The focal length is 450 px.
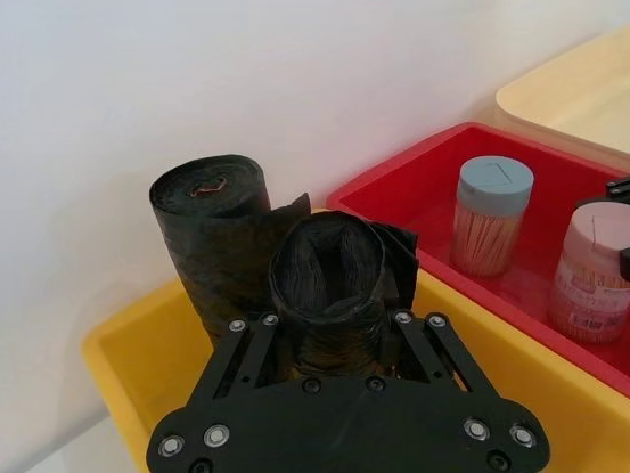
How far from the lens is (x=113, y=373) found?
22.9 centimetres

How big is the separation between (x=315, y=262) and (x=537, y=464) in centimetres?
8.5

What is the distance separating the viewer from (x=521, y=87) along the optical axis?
0.46 meters

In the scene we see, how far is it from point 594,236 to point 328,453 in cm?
22.6

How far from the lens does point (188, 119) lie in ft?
0.80

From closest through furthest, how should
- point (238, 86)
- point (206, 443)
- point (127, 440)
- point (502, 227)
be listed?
point (206, 443) < point (127, 440) < point (238, 86) < point (502, 227)

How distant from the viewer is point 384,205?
14.57 inches

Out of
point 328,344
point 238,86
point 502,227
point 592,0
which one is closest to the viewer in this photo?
point 328,344

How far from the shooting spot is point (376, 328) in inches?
5.80

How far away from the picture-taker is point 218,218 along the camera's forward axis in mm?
170

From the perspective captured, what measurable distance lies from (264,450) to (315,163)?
24.4cm

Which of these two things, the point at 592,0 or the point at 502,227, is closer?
the point at 502,227

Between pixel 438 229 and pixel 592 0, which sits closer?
pixel 438 229

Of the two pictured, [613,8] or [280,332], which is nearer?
[280,332]

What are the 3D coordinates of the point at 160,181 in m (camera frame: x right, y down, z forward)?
(-0.067, -0.024, 0.193)

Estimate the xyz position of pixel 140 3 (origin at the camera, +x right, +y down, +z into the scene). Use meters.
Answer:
(-0.079, -0.106, 0.203)

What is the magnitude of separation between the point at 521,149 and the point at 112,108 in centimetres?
30.4

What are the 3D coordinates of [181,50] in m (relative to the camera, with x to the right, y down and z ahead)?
(-0.067, -0.093, 0.225)

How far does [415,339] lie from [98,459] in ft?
0.74

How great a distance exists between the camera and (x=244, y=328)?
151 mm

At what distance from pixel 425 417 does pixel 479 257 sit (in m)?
0.25

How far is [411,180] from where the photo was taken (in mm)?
382

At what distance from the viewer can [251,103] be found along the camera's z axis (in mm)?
266
